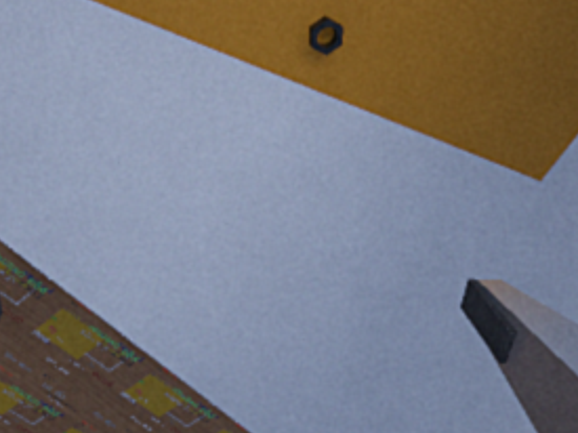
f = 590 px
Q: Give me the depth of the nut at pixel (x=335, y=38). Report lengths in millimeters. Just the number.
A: 391
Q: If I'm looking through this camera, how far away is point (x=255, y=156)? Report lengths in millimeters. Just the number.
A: 429
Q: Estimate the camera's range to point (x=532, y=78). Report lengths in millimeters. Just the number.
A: 438
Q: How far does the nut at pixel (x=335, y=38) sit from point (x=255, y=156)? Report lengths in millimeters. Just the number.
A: 95
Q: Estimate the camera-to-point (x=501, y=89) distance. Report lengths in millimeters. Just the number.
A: 437
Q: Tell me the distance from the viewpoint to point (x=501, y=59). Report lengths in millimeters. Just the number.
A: 426
